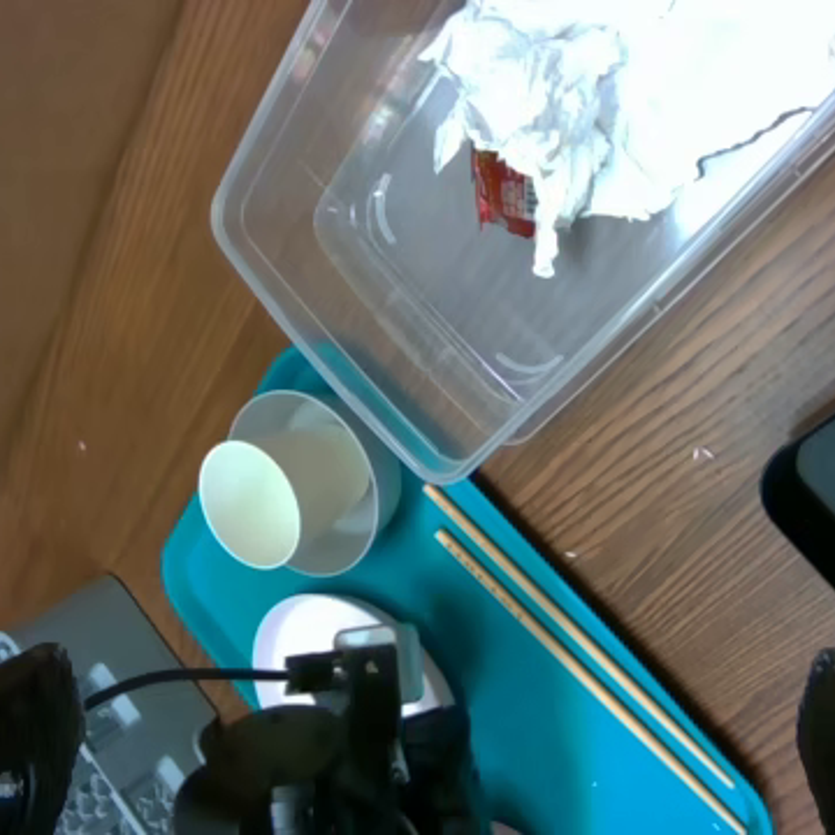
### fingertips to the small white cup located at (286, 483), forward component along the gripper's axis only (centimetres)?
28.5 centimetres along the approach axis.

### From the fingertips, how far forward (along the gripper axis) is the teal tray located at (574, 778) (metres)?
Still 0.261 metres.

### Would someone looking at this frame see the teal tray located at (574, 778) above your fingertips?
No.

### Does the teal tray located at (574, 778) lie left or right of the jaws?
Right, as far as I can tell.

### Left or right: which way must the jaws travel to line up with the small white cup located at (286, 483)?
Going by the photo, left.

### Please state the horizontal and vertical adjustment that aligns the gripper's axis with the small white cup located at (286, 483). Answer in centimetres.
The gripper should go 8.4 centimetres left and 13.4 centimetres down.

